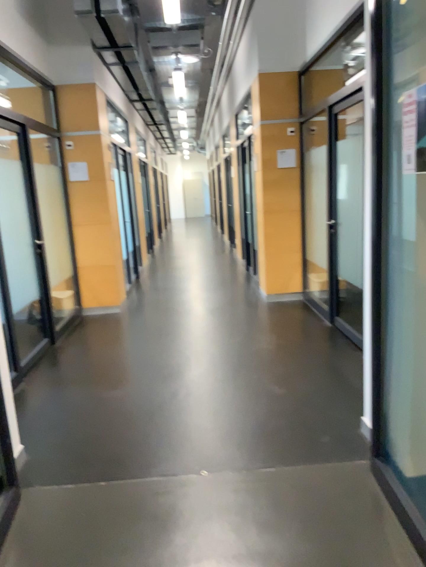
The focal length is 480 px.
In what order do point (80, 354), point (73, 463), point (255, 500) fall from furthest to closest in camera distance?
point (80, 354), point (73, 463), point (255, 500)

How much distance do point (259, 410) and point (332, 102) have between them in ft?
8.65

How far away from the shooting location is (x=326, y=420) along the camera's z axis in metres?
2.84

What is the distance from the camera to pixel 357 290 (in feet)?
13.0

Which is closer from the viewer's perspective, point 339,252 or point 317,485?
point 317,485

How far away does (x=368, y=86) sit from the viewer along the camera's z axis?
2.18 meters

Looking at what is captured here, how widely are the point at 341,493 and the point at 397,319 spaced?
84cm

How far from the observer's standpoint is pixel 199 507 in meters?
2.15

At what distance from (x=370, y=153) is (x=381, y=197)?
0.23 meters

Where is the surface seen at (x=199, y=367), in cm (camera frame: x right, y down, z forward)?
(-11, 69, 382)

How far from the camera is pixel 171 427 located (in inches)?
113

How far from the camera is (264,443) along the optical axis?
264 cm

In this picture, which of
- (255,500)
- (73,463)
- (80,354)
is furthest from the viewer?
(80,354)

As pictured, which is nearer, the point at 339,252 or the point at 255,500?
the point at 255,500

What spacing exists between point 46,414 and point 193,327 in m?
2.05

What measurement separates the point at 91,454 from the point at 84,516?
0.52m

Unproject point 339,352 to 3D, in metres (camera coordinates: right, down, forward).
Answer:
(1.05, 0.59, 4.00)

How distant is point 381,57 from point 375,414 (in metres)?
1.64

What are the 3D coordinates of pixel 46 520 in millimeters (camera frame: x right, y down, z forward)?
(-744, 1063, 2121)

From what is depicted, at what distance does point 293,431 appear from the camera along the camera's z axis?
2738 mm

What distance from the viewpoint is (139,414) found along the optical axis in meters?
3.06

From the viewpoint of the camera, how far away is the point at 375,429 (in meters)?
2.38
